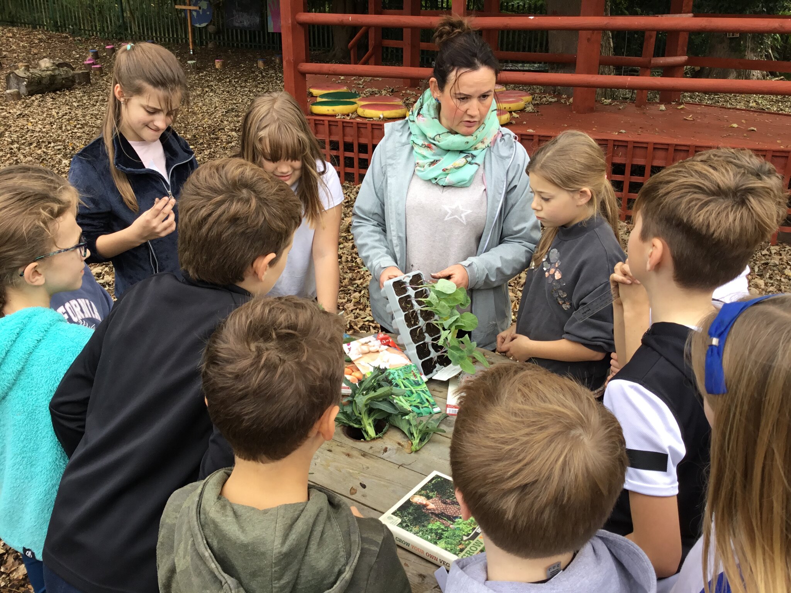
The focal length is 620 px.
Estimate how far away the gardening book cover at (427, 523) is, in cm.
158.3
